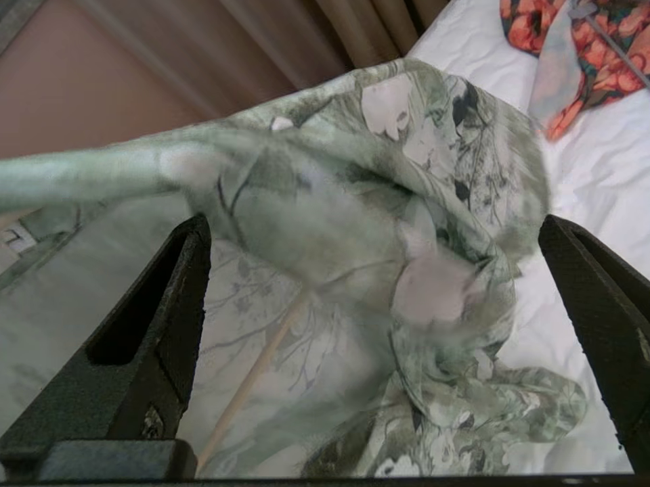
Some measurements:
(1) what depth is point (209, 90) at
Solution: 1.64 m.
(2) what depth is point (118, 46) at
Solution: 1.39 m.
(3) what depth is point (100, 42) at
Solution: 1.36 m.
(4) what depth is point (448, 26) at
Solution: 1.02 m.
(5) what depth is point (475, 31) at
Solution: 0.96 m.
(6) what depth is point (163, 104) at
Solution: 1.55 m.
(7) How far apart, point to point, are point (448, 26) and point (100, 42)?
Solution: 1.04 m.
